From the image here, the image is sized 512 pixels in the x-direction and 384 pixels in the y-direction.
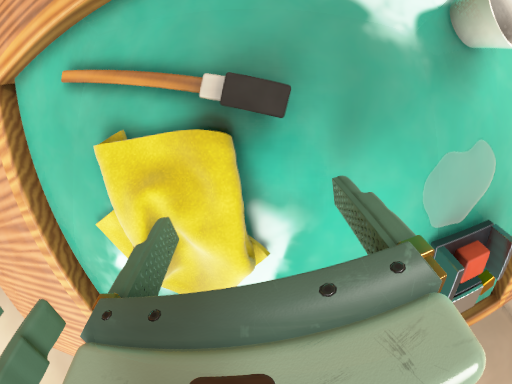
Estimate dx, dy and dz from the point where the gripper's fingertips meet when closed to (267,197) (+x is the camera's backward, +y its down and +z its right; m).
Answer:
(-0.031, -0.008, 0.012)

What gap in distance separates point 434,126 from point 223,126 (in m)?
0.176

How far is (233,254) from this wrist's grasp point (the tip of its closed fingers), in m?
0.036

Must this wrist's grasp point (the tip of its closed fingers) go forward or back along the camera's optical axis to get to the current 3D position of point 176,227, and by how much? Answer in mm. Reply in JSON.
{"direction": "forward", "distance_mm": 25}

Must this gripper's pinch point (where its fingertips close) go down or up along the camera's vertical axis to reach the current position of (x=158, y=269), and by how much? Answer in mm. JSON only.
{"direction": "down", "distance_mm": 32}

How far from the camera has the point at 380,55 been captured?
136 mm

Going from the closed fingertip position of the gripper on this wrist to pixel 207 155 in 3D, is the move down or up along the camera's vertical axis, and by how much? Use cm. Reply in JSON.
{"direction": "up", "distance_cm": 3.7}

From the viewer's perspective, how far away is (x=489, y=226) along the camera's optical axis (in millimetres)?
169

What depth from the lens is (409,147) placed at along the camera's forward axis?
16.1 centimetres

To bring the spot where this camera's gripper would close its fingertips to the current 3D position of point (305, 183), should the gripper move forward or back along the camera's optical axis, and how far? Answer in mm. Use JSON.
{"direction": "forward", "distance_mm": 25}

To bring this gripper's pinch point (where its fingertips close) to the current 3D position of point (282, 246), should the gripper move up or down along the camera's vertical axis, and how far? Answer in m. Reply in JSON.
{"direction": "down", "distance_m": 0.035}

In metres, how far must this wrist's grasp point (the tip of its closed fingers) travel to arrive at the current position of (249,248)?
0.046

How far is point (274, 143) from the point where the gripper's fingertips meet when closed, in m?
0.053

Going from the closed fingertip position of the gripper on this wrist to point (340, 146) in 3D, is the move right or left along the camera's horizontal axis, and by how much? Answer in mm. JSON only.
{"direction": "right", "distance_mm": 67}

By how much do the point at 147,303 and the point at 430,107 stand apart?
224mm

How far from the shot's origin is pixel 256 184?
0.589 ft

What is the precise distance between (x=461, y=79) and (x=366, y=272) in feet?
0.689

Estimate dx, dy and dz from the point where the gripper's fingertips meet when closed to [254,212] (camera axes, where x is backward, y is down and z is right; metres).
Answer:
(-0.037, 0.004, 0.002)

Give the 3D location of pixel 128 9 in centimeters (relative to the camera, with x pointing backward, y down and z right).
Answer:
(-12.7, -14.6, -10.2)

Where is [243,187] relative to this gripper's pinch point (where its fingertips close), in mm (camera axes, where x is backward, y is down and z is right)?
(-29, -16, -6)
